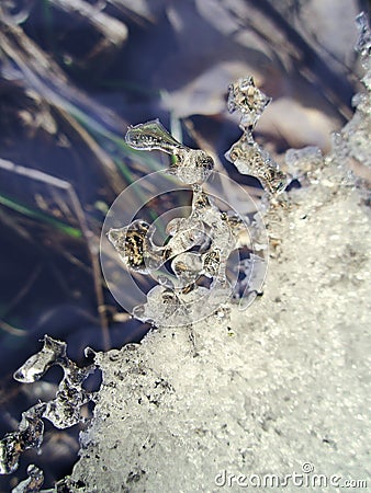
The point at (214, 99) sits 0.248 m from the camera.
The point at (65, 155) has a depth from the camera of 0.255 m.
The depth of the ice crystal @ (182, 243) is 0.237 m.
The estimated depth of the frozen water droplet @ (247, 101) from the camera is 0.234 m.
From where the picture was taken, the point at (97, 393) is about 0.234 m away.
